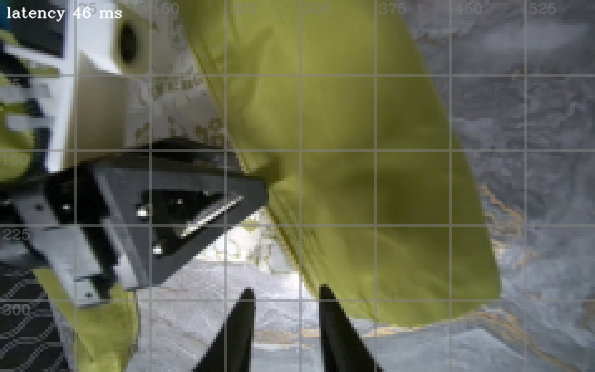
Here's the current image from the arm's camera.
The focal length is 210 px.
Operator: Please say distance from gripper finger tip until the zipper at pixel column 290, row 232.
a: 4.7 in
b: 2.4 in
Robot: b: 2.4 in
